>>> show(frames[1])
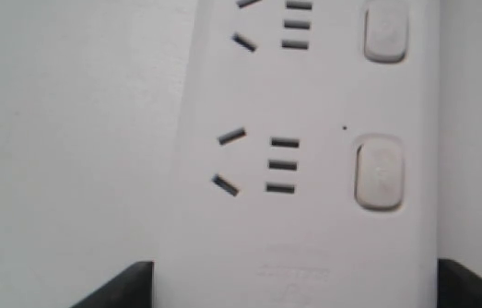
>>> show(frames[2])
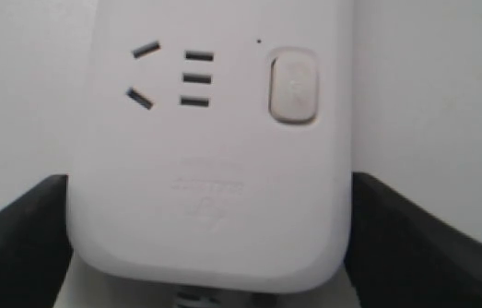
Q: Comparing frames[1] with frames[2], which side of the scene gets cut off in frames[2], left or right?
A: Left.
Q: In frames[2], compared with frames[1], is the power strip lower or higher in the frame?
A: Higher.
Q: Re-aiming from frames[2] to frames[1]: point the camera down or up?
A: Up.
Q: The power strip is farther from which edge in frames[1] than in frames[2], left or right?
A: Left.
